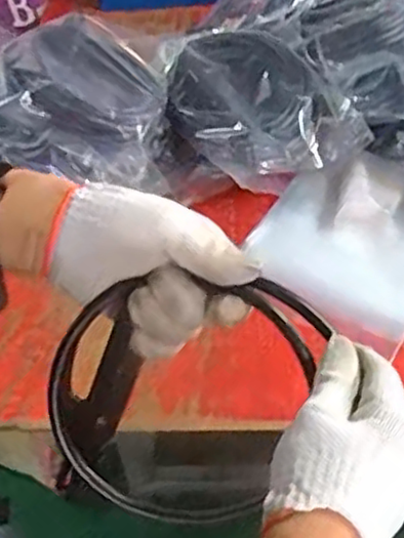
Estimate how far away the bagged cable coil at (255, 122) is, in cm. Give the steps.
Endpoints: (187, 38), (321, 167)
Real size: about 27.3 cm
Apparent size = sqrt((321 - 187)^2 + (167 - 38)^2) = 186 px
Focal length: about 690 px
Distance from the camera = focal length * real size / apparent size = 690 * 27.3 / 186 = 101.3 cm
